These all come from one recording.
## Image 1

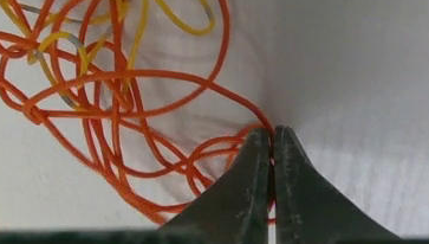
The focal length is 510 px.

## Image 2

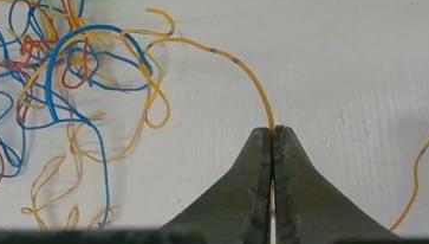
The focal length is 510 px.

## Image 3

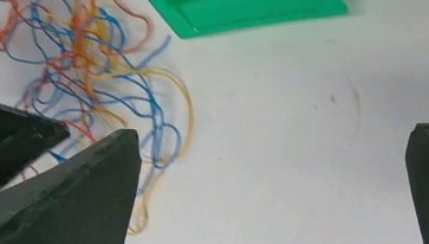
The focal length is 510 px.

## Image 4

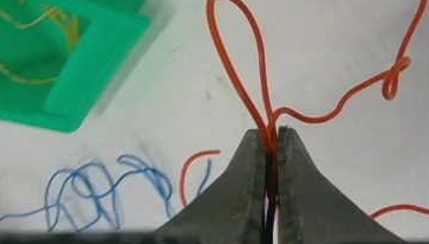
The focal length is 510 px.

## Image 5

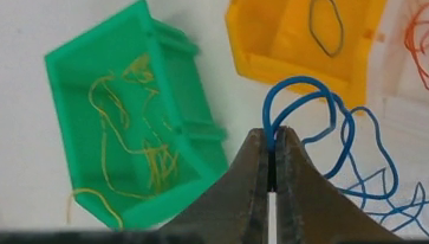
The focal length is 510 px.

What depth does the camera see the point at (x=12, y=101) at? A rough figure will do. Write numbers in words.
Six hundred twenty-one millimetres.
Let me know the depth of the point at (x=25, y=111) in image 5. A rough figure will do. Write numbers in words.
Six hundred nine millimetres.
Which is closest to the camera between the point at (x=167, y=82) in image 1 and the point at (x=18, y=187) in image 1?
The point at (x=167, y=82) in image 1.
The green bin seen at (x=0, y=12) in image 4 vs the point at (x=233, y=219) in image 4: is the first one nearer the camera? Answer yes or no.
No.
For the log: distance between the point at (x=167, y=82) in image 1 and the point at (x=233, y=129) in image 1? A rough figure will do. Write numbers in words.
Twenty-five millimetres.
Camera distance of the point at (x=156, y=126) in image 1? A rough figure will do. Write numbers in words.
One hundred sixty-nine millimetres.
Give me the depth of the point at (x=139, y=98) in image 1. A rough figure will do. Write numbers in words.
One hundred sixty-four millimetres.
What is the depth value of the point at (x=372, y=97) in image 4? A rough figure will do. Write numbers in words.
Two hundred fifty-seven millimetres.
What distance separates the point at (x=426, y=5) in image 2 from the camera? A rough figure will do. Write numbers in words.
Two hundred ninety-two millimetres.
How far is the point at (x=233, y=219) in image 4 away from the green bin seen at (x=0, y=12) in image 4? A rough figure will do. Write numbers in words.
Three hundred forty-four millimetres.
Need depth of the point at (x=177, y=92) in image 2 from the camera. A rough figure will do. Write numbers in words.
Three hundred sixty-nine millimetres.
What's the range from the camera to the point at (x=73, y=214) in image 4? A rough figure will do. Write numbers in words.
Four hundred sixty-one millimetres.
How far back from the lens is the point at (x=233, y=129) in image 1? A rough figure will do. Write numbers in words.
One hundred sixty-two millimetres.
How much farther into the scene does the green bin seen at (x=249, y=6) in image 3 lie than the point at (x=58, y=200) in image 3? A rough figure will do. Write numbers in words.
Two hundred nine millimetres.
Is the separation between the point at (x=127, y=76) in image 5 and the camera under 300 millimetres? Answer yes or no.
No.
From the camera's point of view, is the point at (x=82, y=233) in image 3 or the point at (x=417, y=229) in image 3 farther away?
The point at (x=417, y=229) in image 3.
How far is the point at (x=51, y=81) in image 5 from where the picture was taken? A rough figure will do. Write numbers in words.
Four hundred eighty-five millimetres.
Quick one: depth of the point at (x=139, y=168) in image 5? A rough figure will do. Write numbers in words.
Five hundred twenty-two millimetres.
